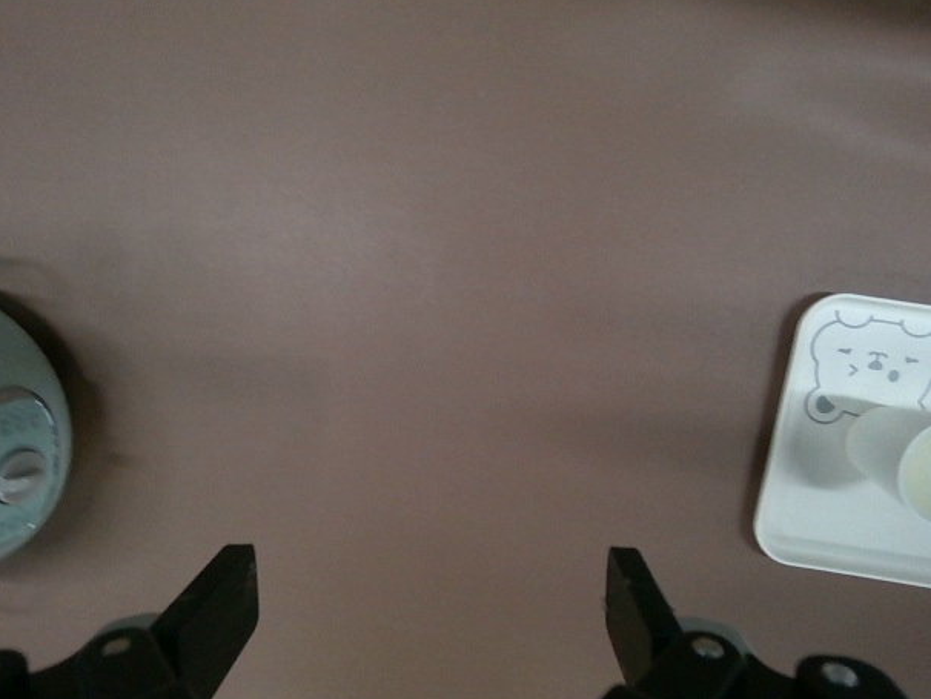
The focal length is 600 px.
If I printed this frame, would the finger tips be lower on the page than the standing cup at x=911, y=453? Yes
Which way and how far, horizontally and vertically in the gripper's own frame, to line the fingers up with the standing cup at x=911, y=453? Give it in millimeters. Right by 301 mm; down by 23 mm
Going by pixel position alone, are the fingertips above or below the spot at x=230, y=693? Above
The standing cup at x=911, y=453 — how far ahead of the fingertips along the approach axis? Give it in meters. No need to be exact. 0.22 m
